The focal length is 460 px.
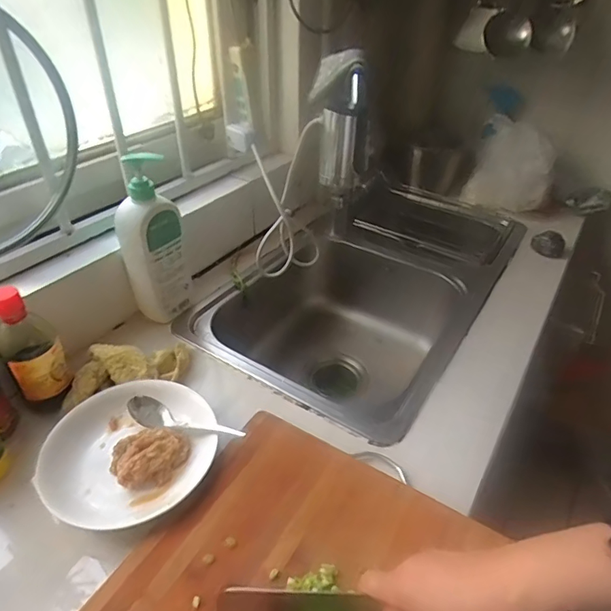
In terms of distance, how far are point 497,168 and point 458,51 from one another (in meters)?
0.296

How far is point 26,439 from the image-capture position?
61.5cm

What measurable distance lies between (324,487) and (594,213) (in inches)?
42.32

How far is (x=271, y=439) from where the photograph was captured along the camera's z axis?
22.52 inches

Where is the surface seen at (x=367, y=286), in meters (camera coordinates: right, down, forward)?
(0.136, -0.041, 1.014)

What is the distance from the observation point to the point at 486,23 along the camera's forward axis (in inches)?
37.83

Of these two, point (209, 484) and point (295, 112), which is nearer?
point (209, 484)

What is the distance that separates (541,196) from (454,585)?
3.490 feet

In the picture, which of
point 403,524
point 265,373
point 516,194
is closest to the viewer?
point 403,524

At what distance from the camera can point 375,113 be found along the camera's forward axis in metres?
1.290

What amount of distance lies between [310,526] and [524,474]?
128.9 centimetres

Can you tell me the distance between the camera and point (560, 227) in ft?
3.898

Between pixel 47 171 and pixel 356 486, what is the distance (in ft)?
1.964

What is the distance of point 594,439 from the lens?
1460 millimetres

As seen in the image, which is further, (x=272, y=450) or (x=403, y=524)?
(x=272, y=450)

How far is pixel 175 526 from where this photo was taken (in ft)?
1.656

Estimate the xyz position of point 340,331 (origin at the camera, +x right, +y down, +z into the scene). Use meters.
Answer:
(0.081, 0.061, 1.065)

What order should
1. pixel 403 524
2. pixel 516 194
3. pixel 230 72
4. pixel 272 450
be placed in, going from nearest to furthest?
1. pixel 403 524
2. pixel 272 450
3. pixel 230 72
4. pixel 516 194

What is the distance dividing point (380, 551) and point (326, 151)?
54.7 cm

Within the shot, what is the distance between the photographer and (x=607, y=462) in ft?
4.754

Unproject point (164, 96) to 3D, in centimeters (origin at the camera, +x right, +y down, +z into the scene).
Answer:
(-26.4, -39.1, 86.1)

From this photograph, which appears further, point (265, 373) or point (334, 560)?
point (265, 373)

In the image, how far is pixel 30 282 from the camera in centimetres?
67.6
